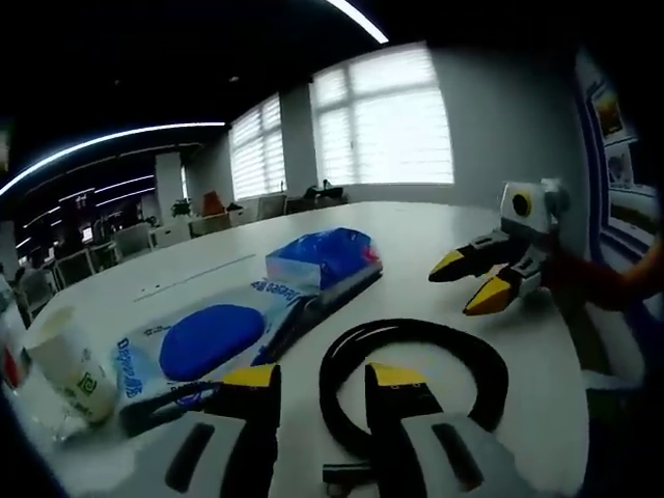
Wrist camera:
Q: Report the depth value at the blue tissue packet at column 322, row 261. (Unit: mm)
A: 250 millimeters
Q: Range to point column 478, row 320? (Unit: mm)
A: 183 millimeters
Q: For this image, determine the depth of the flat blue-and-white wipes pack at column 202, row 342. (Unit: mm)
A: 163 millimeters
